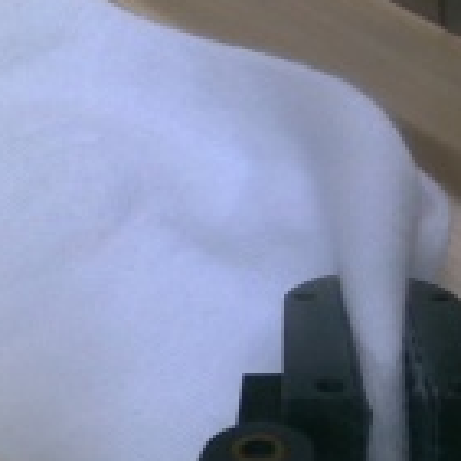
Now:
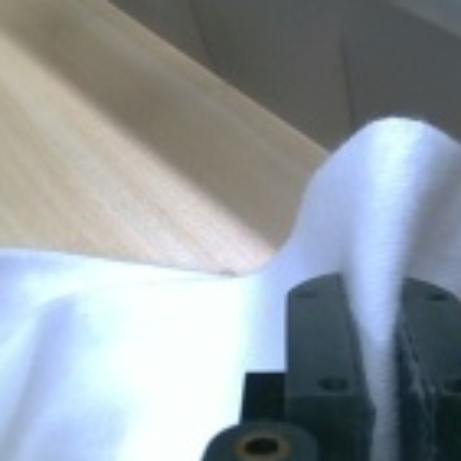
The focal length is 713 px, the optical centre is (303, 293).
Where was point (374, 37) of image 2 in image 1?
out of view
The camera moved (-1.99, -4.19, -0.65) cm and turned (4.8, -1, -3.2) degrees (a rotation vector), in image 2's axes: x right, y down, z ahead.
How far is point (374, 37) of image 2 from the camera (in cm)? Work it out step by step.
In image 1: out of view, so can't triangulate
Depth by eye ≈ 13.7 cm
